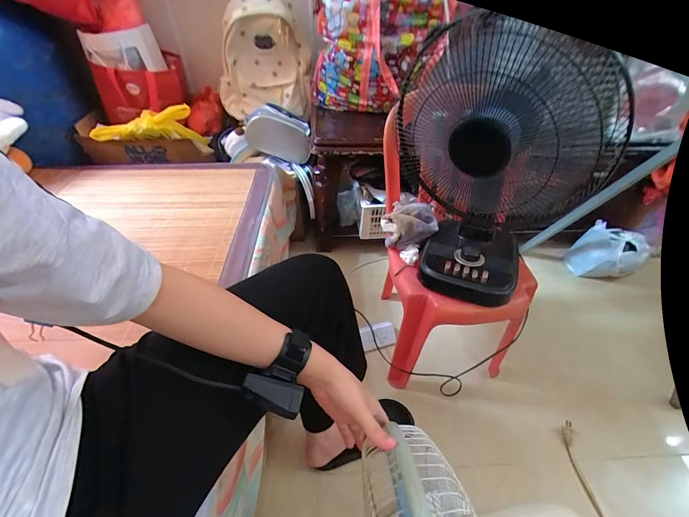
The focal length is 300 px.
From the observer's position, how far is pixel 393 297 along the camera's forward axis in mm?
1016

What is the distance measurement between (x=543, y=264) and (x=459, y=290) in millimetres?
751

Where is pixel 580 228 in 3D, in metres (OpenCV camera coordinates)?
(0.916, -0.116, 1.181)

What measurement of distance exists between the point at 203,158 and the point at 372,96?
57.6 cm

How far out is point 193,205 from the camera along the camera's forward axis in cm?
80.5

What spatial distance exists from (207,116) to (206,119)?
0.024 meters

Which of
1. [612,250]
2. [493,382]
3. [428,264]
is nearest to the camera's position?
[428,264]

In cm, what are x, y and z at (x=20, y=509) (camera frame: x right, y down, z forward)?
(-23.0, 17.8, 21.6)

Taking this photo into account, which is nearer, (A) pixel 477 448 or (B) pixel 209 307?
(B) pixel 209 307

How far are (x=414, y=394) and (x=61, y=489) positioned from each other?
0.711 meters

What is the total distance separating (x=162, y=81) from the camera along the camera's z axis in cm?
101.0

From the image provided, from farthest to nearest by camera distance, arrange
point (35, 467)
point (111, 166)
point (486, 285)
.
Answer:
1. point (111, 166)
2. point (486, 285)
3. point (35, 467)

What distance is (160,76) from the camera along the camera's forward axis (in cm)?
100.9

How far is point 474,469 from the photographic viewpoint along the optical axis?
2.315 feet

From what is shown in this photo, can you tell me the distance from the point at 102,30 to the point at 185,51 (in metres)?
0.234

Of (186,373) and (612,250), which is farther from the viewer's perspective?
(612,250)

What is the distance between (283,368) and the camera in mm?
368

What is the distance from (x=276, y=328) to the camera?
381 millimetres

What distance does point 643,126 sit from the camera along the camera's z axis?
962 millimetres

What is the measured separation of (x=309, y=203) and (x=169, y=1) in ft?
2.699

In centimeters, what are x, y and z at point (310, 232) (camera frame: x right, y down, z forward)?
(-12.2, -9.4, 108.3)

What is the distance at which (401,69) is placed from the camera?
3.000 feet

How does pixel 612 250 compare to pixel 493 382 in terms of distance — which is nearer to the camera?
pixel 493 382
